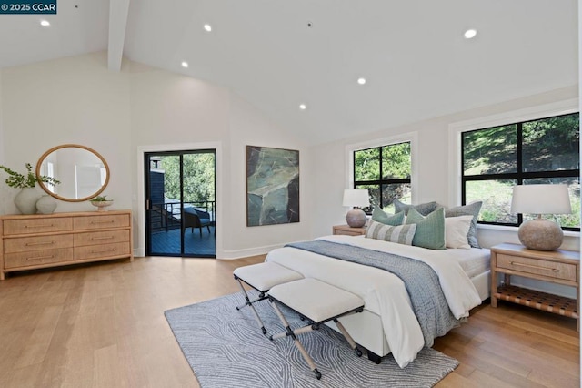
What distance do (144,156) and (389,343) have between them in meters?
5.01

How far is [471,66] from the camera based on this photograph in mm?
2891

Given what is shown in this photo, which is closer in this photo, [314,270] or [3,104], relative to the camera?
[314,270]

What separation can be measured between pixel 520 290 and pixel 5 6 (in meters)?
6.43

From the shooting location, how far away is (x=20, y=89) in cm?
429

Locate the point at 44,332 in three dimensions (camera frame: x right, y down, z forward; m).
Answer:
(-2.12, 1.19, 2.37)

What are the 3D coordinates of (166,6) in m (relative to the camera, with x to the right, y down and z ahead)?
(-1.53, -2.30, 3.39)

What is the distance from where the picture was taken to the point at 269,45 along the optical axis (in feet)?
11.8

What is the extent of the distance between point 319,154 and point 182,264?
333cm

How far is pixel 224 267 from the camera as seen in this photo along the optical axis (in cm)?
444

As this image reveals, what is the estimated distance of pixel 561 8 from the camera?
2189 mm

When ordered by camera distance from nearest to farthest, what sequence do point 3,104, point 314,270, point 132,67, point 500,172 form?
point 314,270
point 500,172
point 3,104
point 132,67

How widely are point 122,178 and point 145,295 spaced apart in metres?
2.66

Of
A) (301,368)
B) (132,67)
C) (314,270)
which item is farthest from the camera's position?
(132,67)

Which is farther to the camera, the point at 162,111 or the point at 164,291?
the point at 162,111

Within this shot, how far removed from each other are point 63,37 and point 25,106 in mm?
1276

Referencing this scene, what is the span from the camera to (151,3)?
3352mm

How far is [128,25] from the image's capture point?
3957 mm

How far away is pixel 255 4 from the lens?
10.0 ft

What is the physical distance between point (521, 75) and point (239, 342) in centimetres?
370

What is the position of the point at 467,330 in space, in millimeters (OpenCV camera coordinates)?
(1525, 1173, 2377)

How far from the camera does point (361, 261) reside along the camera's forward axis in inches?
94.6

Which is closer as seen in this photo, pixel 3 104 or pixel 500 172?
pixel 500 172
